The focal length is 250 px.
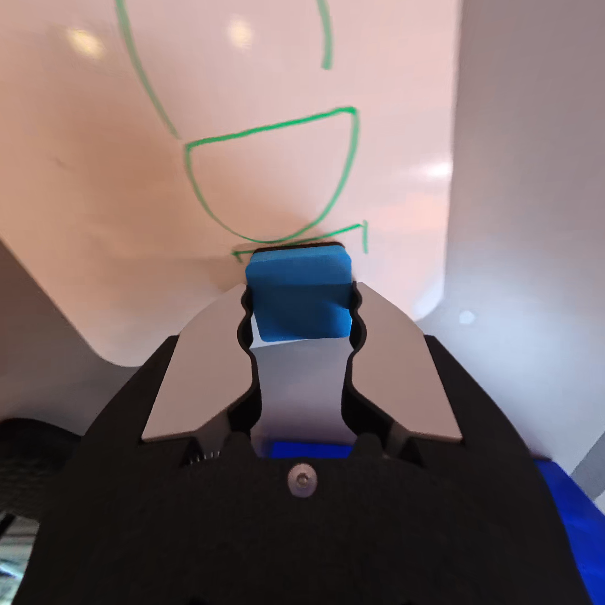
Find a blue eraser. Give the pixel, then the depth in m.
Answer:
(299,294), 0.130 m

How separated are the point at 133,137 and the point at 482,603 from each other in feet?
0.562

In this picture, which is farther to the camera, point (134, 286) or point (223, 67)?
point (134, 286)

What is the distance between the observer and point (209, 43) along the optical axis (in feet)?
0.315

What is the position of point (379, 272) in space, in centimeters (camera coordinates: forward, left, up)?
(14.4, -4.3, 1.7)

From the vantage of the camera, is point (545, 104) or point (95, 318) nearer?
point (545, 104)

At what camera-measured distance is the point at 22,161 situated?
117 millimetres

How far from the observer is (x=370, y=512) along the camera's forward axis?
45 millimetres

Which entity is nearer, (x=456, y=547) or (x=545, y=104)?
(x=456, y=547)

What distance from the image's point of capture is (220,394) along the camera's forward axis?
0.071m

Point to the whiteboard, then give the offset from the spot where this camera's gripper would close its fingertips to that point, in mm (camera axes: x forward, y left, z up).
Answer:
(98,164), offset (-27, 94, 56)

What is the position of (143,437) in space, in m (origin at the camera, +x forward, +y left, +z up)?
(0.060, 0.038, -0.032)

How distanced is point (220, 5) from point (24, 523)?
12.019 feet

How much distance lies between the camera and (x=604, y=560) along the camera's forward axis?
17.3 centimetres

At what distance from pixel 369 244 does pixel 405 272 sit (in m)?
0.028

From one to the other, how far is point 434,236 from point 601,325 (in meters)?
0.132

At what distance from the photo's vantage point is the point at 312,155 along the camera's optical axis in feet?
0.376

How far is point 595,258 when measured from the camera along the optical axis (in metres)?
0.138

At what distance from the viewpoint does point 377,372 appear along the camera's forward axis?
77 mm
